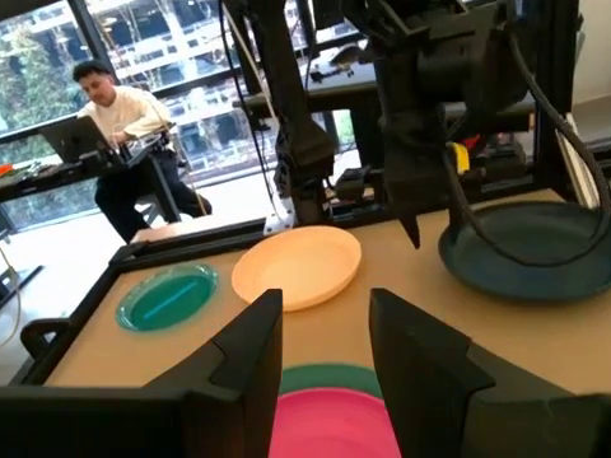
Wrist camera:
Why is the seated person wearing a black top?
The seated person's top is actually cream or off-white, not black.
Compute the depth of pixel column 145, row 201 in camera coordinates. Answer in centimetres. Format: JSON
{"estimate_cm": 244}
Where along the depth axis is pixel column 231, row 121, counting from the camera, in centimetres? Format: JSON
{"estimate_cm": 320}
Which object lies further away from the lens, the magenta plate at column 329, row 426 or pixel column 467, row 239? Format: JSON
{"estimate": "pixel column 467, row 239"}
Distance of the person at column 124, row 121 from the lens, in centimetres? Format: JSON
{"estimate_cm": 234}
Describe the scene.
Several plates in different colours lie on a tan tabletop in front of an open black gripper. Black robot equipment stands at the far edge of the table. Behind it, a person sits at a desk with a laptop near large windows.
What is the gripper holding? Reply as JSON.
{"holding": null}
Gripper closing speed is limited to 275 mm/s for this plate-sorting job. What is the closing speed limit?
275 mm/s
